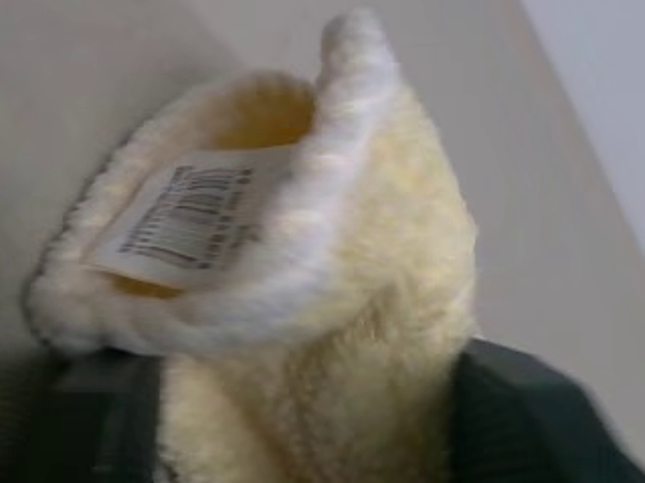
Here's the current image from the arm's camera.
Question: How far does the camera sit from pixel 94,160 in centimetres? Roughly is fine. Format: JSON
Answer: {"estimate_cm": 11}

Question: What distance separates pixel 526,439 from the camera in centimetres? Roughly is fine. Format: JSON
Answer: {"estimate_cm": 8}

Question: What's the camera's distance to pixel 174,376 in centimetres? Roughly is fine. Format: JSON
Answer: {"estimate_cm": 10}

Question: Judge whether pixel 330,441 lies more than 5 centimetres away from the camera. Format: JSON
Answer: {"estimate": true}

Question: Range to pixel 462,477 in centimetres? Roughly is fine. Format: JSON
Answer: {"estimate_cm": 9}

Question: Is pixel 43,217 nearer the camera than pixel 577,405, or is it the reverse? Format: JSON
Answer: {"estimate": "pixel 577,405"}

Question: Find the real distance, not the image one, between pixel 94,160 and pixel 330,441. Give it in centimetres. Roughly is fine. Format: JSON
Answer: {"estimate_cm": 5}

